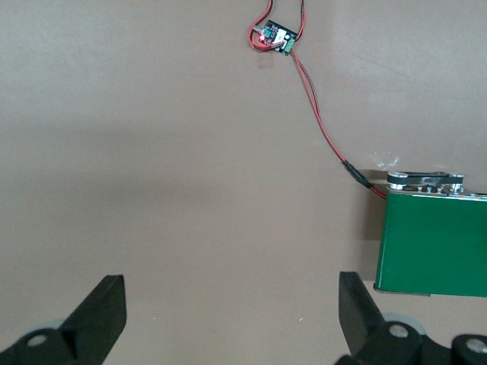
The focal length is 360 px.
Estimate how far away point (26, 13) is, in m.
0.537
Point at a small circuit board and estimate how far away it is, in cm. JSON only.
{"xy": [274, 34], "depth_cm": 53.4}
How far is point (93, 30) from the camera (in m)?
0.541
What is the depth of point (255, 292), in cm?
60.9
